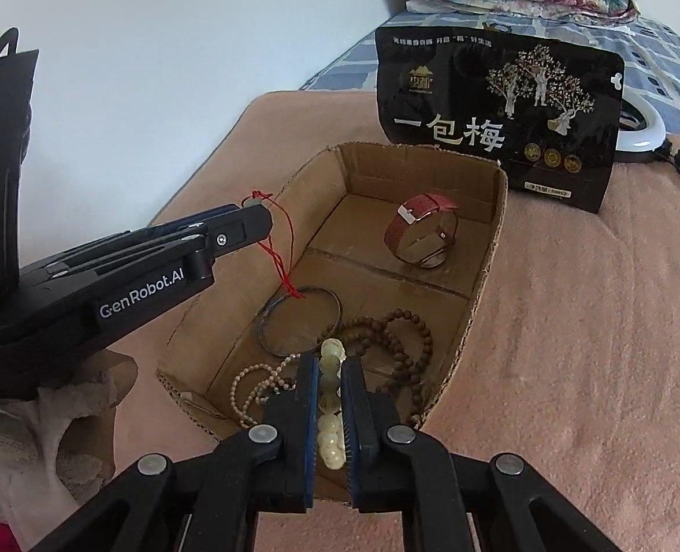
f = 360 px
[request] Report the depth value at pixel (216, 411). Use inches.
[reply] 9 in.
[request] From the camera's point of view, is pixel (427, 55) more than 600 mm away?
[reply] No.
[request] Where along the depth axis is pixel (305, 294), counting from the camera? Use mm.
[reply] 295 mm.
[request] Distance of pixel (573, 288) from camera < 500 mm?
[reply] Yes.
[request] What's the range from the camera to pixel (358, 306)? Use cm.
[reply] 27 cm.
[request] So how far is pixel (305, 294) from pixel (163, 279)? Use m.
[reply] 0.20 m.
